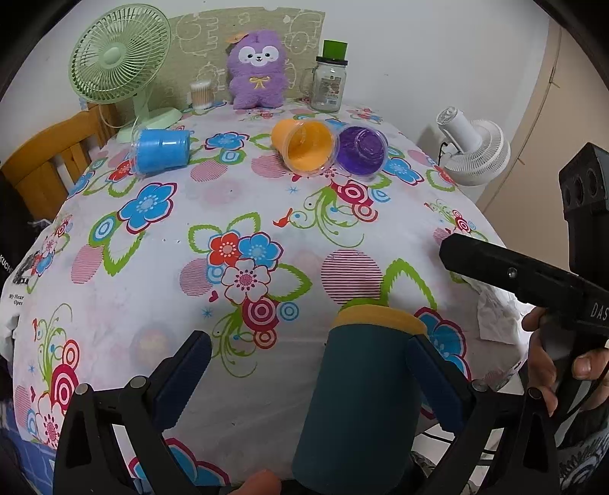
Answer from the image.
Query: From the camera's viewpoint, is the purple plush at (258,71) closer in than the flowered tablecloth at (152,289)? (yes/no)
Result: no
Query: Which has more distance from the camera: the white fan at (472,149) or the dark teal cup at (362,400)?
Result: the white fan
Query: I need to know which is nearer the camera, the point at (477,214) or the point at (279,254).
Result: the point at (279,254)
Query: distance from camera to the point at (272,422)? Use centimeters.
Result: about 13.0 cm
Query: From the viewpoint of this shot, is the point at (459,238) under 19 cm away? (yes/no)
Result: yes
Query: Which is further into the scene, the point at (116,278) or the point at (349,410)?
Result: the point at (116,278)
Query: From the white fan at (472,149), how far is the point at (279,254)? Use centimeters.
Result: about 76.3 cm
